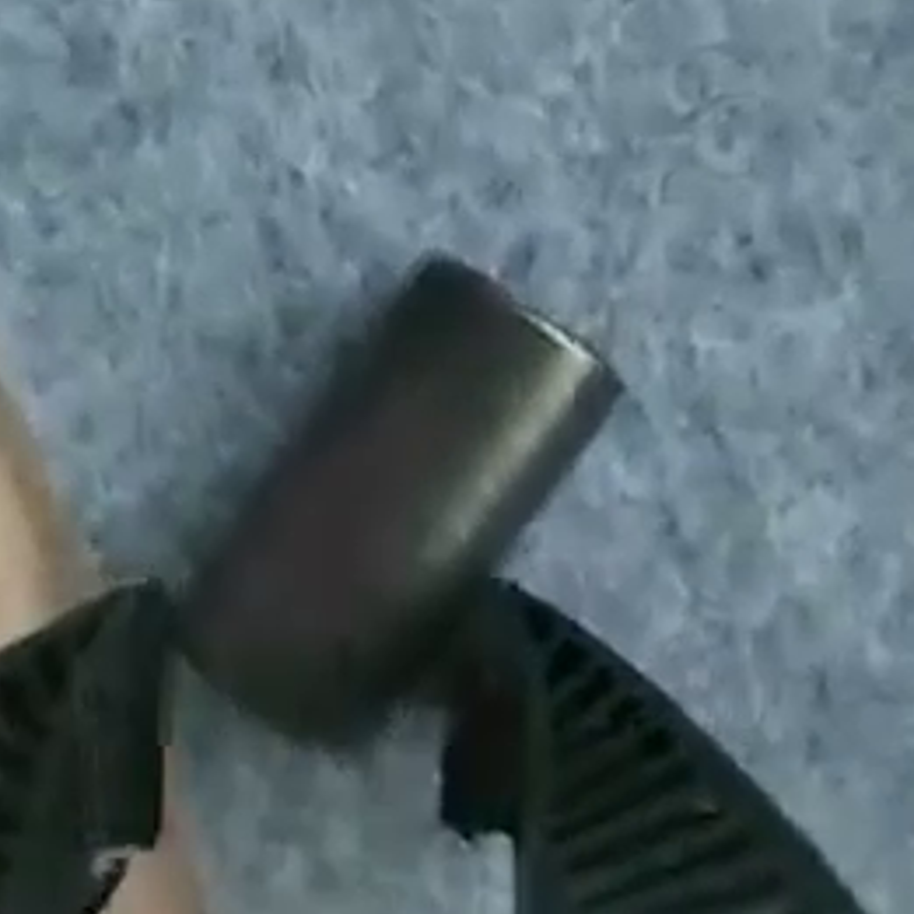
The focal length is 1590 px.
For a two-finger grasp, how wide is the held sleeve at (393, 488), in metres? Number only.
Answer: 0.019
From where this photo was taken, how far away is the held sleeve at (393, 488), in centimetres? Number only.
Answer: 12.3
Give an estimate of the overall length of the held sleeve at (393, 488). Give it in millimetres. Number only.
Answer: 38
